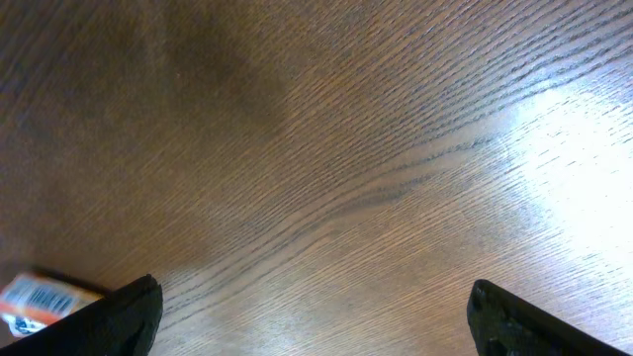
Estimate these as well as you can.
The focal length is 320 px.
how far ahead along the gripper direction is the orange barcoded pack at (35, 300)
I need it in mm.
96 mm
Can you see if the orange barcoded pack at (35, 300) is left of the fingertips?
yes
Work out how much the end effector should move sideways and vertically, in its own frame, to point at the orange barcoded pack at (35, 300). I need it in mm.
left by 198 mm, down by 102 mm
